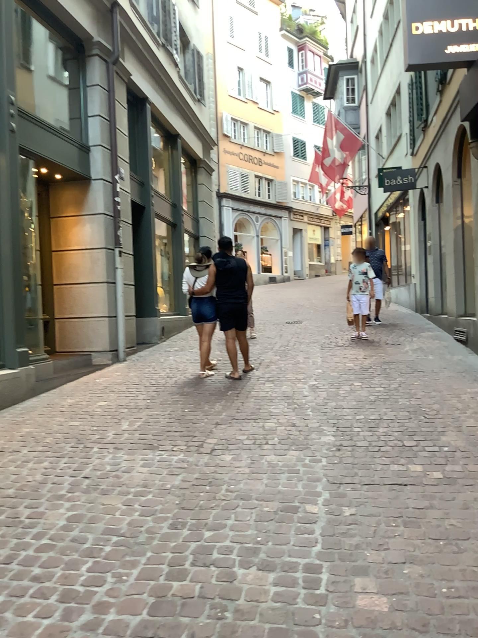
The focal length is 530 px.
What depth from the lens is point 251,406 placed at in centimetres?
487

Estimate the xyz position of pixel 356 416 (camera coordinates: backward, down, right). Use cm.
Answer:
(-439, 86, 98)

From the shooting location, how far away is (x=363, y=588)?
2.08 meters

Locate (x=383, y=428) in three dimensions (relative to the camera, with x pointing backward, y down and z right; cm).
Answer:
(-402, 88, 110)

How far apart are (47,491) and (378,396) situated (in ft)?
9.90

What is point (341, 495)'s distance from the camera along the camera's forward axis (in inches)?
115

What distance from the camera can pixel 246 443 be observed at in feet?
12.7

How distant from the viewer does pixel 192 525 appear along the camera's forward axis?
8.73 ft

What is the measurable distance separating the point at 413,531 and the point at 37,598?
1674 mm

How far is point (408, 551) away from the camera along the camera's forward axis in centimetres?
232

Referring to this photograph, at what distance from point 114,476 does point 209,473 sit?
0.60m

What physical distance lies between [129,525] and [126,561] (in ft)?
1.07

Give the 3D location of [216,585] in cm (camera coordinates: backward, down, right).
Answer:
(-215, 111, -9)

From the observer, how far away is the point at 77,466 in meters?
3.56

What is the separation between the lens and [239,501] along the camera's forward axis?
2918mm

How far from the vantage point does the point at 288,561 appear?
2299 mm
